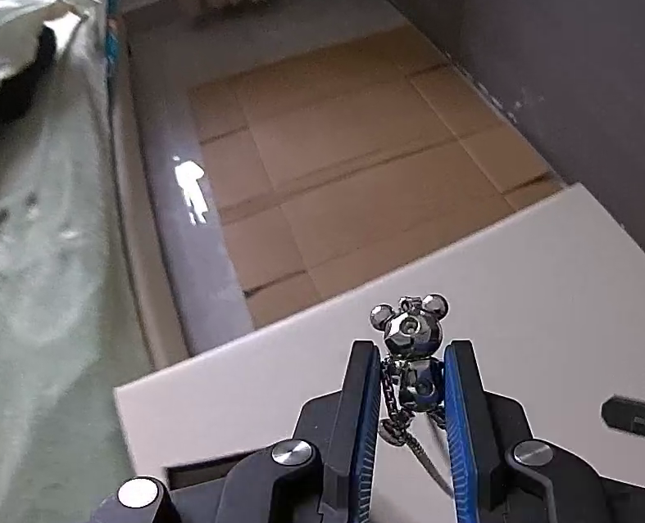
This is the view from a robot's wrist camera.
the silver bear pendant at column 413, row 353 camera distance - 12.8 cm.
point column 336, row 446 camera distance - 8.7 cm.
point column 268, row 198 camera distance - 104.5 cm.
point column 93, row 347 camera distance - 40.3 cm.
